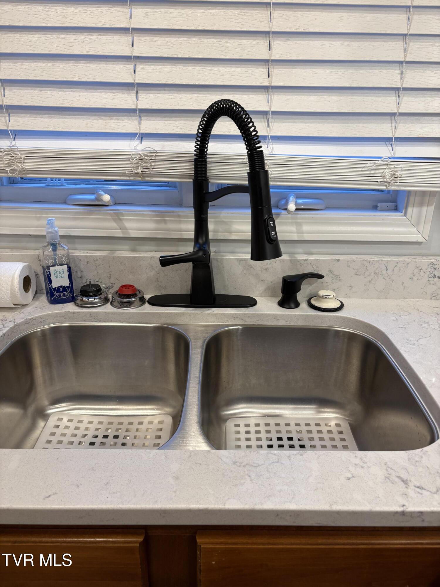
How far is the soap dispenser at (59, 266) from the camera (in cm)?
102.1
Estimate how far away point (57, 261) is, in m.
1.00
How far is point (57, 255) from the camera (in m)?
1.00
